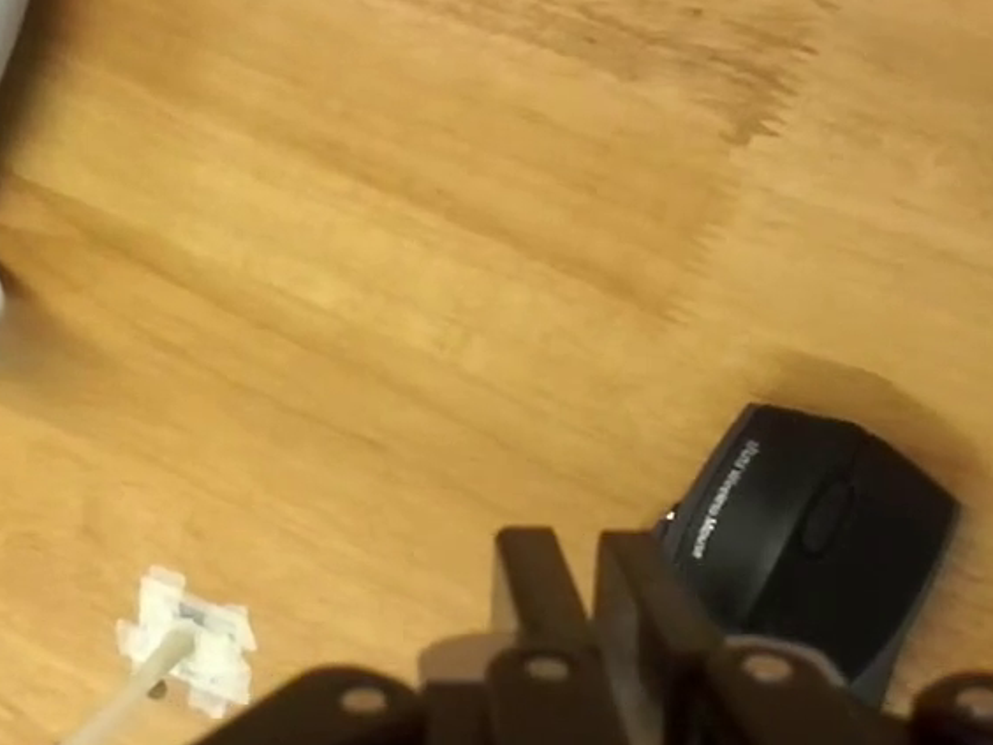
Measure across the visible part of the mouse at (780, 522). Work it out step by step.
Actual size ≈ 6.1 cm
Opposite edges: (695, 479), (926, 596)
Size in the image = √((926 - 695)² + (596 - 479)²) = 259 px
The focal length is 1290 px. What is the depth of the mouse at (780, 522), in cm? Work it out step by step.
Depth = focal length · actual size / size in the image = 1290 · 6.1 / 259 = 30.4 cm
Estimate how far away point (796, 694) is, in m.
0.123
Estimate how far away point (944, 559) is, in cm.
31.7
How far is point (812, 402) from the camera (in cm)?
31.8
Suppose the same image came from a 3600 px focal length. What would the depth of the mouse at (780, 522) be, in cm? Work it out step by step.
Depth = focal length · actual size / size in the image = 3600 · 6.1 / 259 = 84.8 cm
